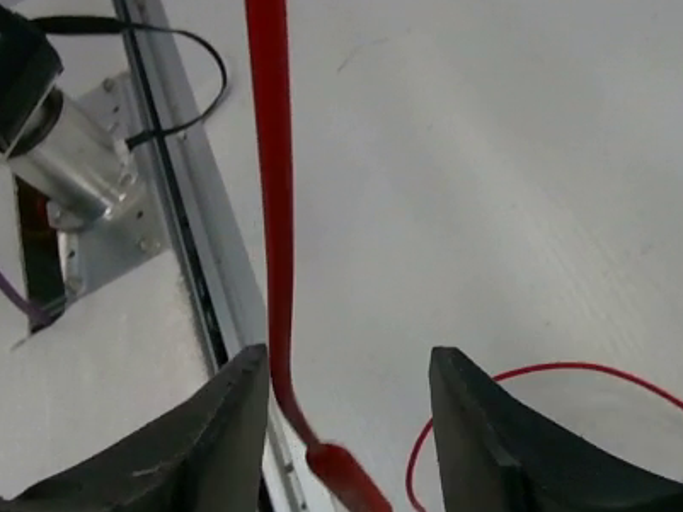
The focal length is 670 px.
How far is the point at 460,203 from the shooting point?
1.337 ft

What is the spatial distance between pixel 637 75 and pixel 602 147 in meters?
0.06

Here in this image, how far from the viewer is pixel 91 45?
0.60 meters

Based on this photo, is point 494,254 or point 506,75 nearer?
point 494,254

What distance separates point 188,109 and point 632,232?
35.0cm

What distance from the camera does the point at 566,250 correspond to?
36.9 cm

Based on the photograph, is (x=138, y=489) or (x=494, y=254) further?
(x=494, y=254)

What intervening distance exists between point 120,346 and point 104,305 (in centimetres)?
3.7

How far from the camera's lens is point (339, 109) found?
0.48m

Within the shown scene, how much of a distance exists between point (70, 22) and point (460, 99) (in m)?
0.27

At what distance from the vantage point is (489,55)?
45.1cm

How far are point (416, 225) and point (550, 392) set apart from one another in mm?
130

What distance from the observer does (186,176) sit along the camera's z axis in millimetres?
507

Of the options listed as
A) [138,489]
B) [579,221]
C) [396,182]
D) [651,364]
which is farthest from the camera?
[396,182]

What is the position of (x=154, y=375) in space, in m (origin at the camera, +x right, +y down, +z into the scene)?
(-0.117, 0.075, 0.424)

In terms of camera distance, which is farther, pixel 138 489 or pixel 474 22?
pixel 474 22

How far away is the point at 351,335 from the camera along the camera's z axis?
393 mm

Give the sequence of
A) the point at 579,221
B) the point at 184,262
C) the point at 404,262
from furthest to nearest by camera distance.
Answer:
the point at 184,262
the point at 404,262
the point at 579,221

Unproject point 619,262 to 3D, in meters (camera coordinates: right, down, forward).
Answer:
(0.149, 0.004, 0.355)

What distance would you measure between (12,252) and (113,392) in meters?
0.17

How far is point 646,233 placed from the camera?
0.36 metres

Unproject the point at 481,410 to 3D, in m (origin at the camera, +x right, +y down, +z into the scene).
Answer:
(0.022, 0.024, 0.103)

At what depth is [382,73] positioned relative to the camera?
1.571ft
